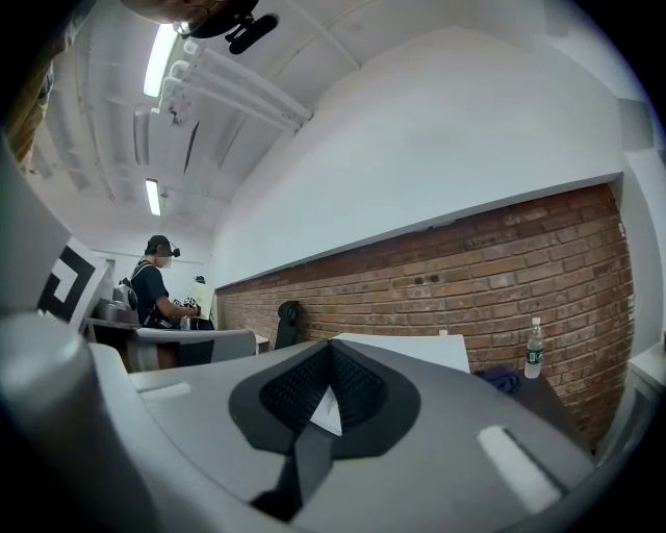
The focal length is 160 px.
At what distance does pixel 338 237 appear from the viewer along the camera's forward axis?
32.82 inches

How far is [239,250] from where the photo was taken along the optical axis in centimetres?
193.8

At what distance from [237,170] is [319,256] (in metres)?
2.257

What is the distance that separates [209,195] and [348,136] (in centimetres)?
302.1

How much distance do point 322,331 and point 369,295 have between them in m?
0.455

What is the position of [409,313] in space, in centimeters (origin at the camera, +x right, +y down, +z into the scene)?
(36.5, 23.9, 68.0)

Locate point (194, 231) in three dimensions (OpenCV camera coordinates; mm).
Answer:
(-3764, -866, 3412)

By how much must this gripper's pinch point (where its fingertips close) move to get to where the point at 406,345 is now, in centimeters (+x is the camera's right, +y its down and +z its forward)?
(22.4, 18.6, 29.8)

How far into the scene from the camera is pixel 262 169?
175.4 centimetres

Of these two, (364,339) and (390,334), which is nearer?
(364,339)

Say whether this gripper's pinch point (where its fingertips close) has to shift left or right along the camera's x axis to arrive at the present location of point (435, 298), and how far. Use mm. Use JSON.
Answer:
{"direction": "right", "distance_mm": 463}

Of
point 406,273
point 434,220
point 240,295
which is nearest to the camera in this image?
point 434,220

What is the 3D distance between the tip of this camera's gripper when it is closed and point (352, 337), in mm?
514

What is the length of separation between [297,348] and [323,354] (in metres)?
0.018

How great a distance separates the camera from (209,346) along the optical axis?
8.9 centimetres

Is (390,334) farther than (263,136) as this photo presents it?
No

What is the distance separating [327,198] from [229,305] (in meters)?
2.845

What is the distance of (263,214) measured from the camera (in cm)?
151.6

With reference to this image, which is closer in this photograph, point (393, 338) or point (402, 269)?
point (393, 338)

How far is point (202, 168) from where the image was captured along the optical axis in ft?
6.074

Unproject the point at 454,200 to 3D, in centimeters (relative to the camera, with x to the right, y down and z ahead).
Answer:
(45.9, -23.8, 48.0)

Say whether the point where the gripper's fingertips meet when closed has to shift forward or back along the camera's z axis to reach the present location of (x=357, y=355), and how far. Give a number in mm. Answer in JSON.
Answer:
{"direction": "back", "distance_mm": 19}

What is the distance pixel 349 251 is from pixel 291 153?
3.779ft

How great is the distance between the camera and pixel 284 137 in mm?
1482

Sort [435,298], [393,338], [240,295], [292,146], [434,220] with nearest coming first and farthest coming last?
[393,338]
[434,220]
[435,298]
[292,146]
[240,295]

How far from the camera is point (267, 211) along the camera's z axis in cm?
145.4

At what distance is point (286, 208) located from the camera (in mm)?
1221
